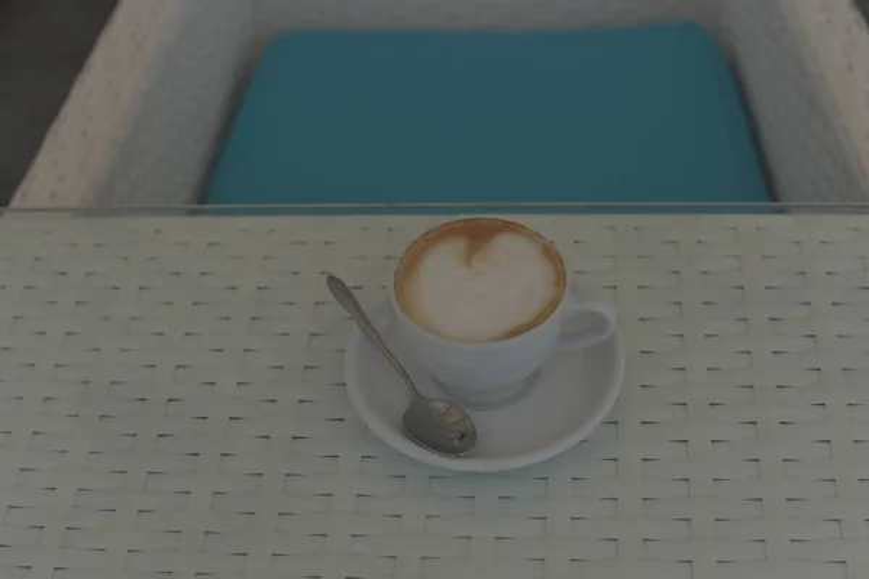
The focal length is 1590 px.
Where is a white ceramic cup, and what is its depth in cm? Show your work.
Pixel: (506, 355)
Edge pixels: (427, 366), (613, 332)
Size in pixels = √((613 - 427)² + (366 - 332)²) = 189 px
Actual size ≈ 10.0 cm
Distance from the camera = focal length × actual size / size in pixels = 1590 × 10.0 / 189 = 84.1 cm
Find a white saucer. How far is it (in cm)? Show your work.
Pixel: (501, 427)
Edge pixels: (348, 390), (611, 407)
Size in pixels = √((611 - 348)² + (407 - 390)²) = 264 px
Actual size ≈ 14.6 cm
Distance from the camera = focal length × actual size / size in pixels = 1590 × 14.6 / 264 = 87.9 cm
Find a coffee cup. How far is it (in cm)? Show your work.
Pixel: (488, 307)
Edge pixels: (396, 272), (604, 339)
Size in pixels = √((604 - 396)² + (339 - 272)²) = 219 px
Actual size ≈ 11.8 cm
Distance from the camera = focal length × actual size / size in pixels = 1590 × 11.8 / 219 = 85.7 cm
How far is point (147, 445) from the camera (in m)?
0.880
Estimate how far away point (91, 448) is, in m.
0.882
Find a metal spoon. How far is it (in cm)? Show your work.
Pixel: (420, 410)
Edge pixels: (328, 275), (462, 455)
Size in pixels = √((462 - 328)² + (455 - 275)²) = 224 px
Actual size ≈ 12.1 cm
Distance from the camera = focal length × actual size / size in pixels = 1590 × 12.1 / 224 = 85.9 cm
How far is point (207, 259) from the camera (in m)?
0.982
